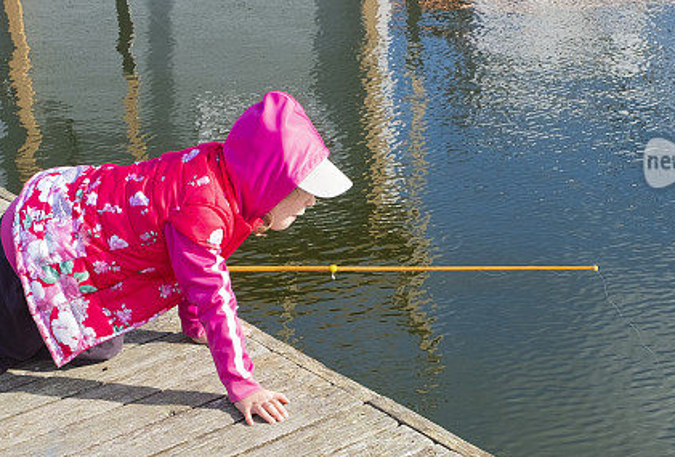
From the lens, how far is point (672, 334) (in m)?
4.93

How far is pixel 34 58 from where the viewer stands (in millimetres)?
8768

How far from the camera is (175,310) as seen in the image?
13.7 ft

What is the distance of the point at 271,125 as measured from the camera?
10.7ft

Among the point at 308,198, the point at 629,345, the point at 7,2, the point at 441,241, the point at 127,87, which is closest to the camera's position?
the point at 308,198

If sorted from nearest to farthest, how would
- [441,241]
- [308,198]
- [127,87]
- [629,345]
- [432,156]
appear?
[308,198] → [629,345] → [441,241] → [432,156] → [127,87]

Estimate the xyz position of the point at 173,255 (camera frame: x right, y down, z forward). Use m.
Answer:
(-0.41, 0.07, 3.37)

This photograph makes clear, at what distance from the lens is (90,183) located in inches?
138

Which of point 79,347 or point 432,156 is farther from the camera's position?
point 432,156

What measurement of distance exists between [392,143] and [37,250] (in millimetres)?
3720

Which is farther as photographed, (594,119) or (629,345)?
(594,119)

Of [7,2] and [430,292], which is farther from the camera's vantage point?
[7,2]

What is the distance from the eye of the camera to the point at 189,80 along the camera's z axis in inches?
322

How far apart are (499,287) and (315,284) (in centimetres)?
74

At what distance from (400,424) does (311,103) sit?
173 inches

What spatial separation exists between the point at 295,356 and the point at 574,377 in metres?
1.24

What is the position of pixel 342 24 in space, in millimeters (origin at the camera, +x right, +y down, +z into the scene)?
(34, -1460, 9463)

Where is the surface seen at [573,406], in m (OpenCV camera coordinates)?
(0.80, 0.60, 4.52)

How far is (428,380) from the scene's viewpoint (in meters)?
4.69

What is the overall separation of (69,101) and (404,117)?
6.60ft

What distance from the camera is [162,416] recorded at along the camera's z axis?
355 centimetres

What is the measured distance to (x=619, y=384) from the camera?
182 inches

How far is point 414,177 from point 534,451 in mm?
2440
